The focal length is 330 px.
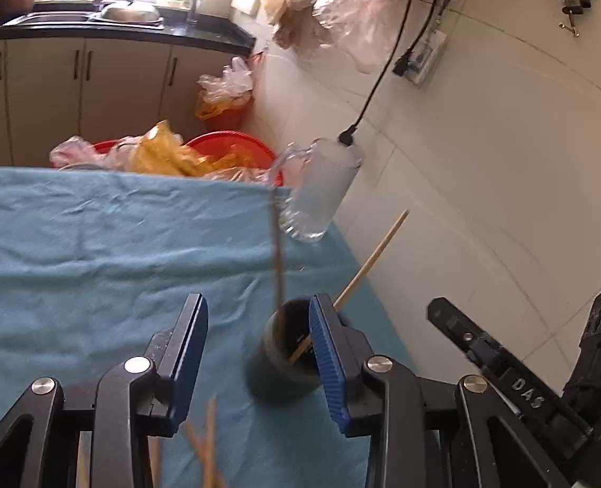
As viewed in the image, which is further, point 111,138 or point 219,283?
point 111,138

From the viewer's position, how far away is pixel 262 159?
90.8 cm

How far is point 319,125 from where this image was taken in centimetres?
82.8

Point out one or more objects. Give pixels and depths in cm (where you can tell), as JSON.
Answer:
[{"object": "dark cup", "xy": [277, 374], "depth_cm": 26.8}, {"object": "glass mug", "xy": [320, 194]}, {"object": "blue cloth", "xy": [49, 263], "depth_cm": 30.5}]

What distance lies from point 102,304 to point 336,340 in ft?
1.036

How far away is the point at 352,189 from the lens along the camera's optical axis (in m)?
0.725

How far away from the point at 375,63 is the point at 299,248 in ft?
1.334

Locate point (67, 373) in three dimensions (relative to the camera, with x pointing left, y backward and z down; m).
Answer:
(0.220, -0.238, 0.133)

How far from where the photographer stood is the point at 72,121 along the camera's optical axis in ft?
3.557

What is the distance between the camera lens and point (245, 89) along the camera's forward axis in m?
1.086

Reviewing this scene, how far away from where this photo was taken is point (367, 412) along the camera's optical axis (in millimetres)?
69

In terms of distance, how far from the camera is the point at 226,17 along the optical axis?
144.7 cm

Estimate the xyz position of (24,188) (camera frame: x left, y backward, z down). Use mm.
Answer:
(411, -353, -76)

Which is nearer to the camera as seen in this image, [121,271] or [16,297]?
[16,297]

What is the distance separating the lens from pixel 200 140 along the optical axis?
2.938 feet

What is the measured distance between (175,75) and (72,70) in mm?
454

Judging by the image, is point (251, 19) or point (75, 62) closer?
point (75, 62)

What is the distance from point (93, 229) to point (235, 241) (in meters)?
0.203
